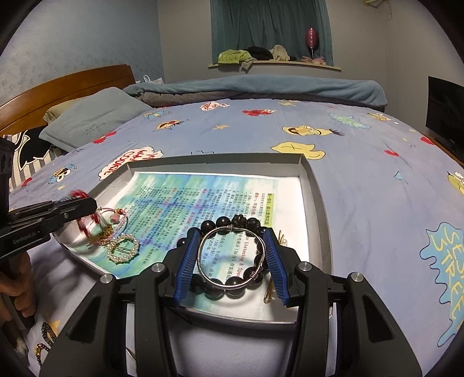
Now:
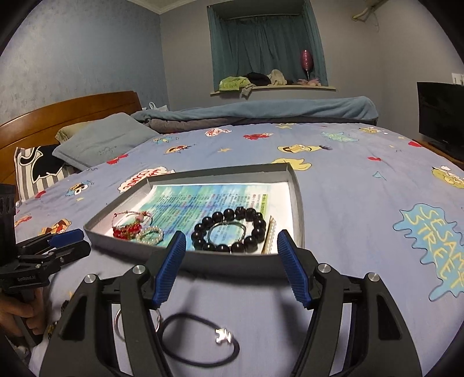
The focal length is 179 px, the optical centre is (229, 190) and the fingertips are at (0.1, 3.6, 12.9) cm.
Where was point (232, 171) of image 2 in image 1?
[230, 160]
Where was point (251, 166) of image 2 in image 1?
[254, 155]
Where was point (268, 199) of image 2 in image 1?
[274, 202]
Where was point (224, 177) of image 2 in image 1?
[220, 166]
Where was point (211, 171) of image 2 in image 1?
[204, 158]
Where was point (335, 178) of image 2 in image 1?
[354, 174]
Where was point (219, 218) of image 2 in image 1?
[210, 229]
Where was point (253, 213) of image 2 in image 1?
[257, 227]
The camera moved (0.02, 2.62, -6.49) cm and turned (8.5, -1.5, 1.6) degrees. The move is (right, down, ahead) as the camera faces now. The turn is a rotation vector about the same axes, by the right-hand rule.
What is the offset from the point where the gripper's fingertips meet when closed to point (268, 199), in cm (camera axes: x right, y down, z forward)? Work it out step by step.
Match in image 1: (274, 202)
Lens distortion: small
With the camera's turn undone = (274, 202) rotated by (-8.5, 1.5, -1.6) degrees = (281, 228)
Parallax in y = 228 - 199 = 29 px
Pixels from centre = 228 - 190 = 38 px
Depth = (focal length × move down - pixels from centre × move ahead) / parallax = (179 × 2.62 - 38 × (-6.49)) / 29 = (468.98 - (-246.62)) / 29 = 715.6 / 29 = 24.7 cm
Right of the camera ≈ 5.4 cm
Down from the camera ≈ 1.4 cm
From the fingertips = (right, down, depth) - fingertips = (5.4, 1.4, 24.7) - (0.1, 3.6, 12.9) = (5.3, -2.2, 11.8) cm
Between the fingers? no
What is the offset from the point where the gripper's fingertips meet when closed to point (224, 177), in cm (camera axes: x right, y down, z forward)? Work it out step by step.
Match in image 1: (220, 166)
Lens distortion: small
With the camera's turn undone = (220, 166) rotated by (-8.5, 1.5, -1.6) degrees = (224, 193)
Parallax in y = 193 - 177 = 16 px
Pixels from centre = 193 - 190 = 3 px
Depth = (focal length × move down - pixels from centre × move ahead) / parallax = (179 × 2.62 - 3 × (-6.49)) / 16 = (468.98 - (-19.47)) / 16 = 488.45 / 16 = 30.5 cm
Right of the camera = (x - centre x) × depth / focal length = (224 - 229) × 30.5 / 179 = -0.9 cm
Down from the camera = (y - centre y) × depth / focal length = (177 - 190) × 30.5 / 179 = -2.2 cm
From the fingertips = (right, down, depth) - fingertips = (-0.9, -2.2, 30.5) - (0.1, 3.6, 12.9) = (-1.0, -5.8, 17.6) cm
Between the fingers? no
